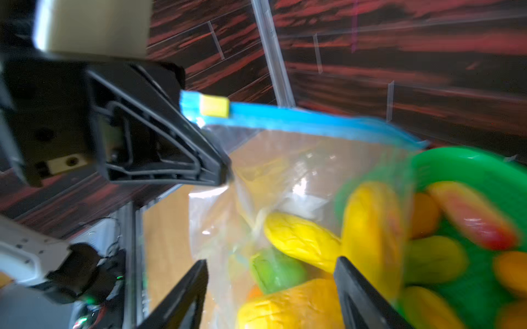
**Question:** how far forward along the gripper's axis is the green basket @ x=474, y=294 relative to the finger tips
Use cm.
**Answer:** 9.3

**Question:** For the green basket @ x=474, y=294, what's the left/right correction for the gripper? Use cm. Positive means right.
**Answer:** 28.9

